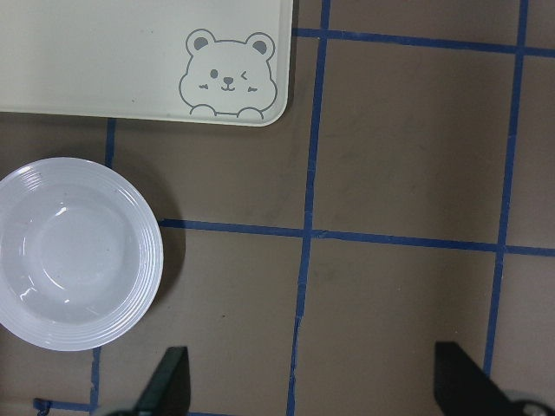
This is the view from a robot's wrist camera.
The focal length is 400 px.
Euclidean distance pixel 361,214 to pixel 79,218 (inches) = 13.3
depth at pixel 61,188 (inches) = 18.2
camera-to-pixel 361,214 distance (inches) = 19.3
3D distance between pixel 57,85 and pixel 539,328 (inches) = 25.9
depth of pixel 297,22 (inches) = 18.8
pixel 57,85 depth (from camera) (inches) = 18.9
